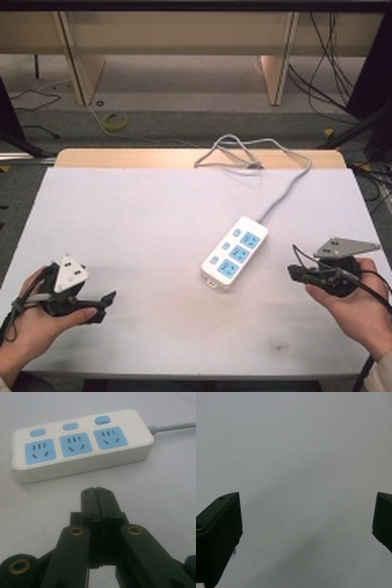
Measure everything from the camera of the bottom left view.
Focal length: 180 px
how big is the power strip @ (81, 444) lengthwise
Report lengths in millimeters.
165 millimeters
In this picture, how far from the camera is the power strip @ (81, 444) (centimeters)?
20.7 centimeters
